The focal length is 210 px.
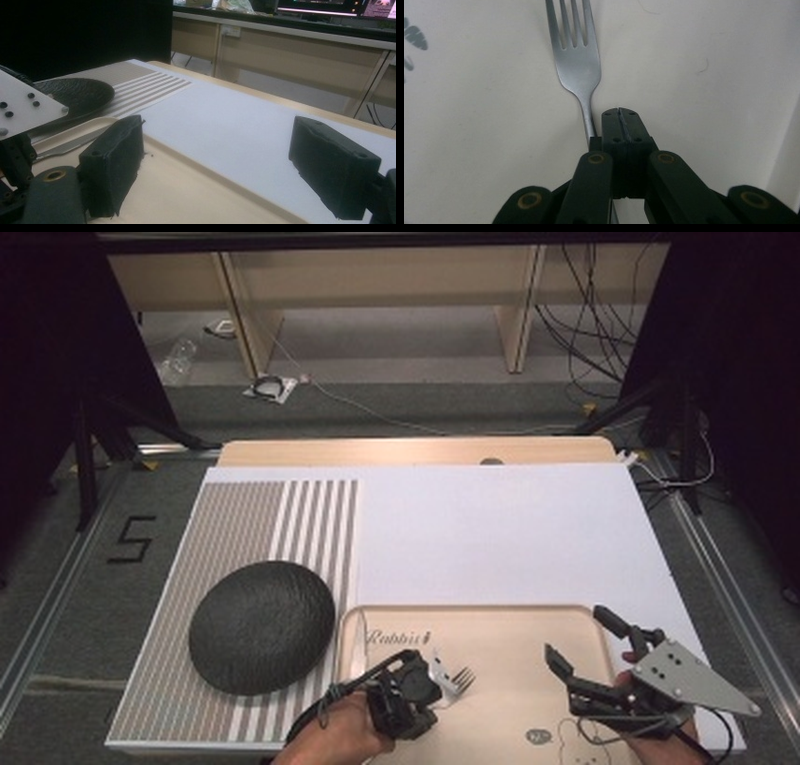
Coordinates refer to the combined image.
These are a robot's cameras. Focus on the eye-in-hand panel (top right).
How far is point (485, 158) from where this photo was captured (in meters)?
0.105

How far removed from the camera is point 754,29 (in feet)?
0.416

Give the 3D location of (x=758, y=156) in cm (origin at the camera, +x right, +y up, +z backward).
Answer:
(9.2, -2.6, -12.1)

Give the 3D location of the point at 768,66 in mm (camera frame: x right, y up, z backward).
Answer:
(103, 28, -126)

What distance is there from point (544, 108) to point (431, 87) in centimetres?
5.9

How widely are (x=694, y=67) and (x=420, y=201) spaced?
0.161 m

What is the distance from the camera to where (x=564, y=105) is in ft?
0.365

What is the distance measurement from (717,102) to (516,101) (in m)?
0.114

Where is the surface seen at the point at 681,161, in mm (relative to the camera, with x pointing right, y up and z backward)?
(27, -17, -69)

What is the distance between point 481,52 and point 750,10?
0.162 meters

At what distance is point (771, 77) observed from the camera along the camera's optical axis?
4.94 inches

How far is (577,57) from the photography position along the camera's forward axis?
0.114 metres

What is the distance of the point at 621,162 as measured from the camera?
0.252 ft

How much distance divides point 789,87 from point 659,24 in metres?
0.090

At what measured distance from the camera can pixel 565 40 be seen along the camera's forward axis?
4.48 inches

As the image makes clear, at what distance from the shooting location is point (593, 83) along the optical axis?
114 mm

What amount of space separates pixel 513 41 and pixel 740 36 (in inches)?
5.29

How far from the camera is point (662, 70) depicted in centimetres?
11.9
